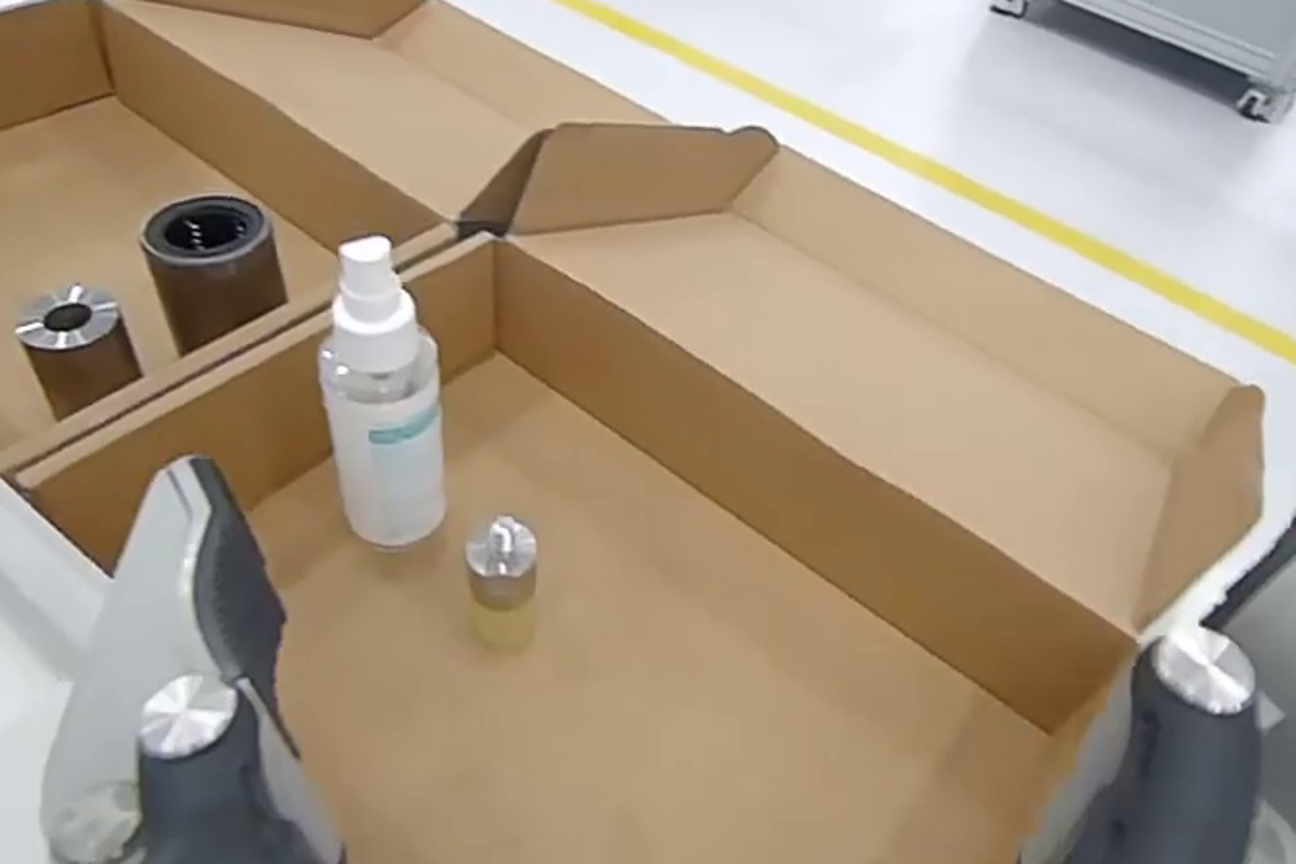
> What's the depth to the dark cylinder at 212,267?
Estimated at 37.7 cm.
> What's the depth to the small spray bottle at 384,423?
Estimated at 32.2 cm.
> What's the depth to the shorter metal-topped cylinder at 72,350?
Estimated at 35.8 cm.
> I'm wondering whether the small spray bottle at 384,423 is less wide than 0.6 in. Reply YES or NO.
NO
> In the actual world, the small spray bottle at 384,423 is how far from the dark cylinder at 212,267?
Straight line: 12.6 cm.
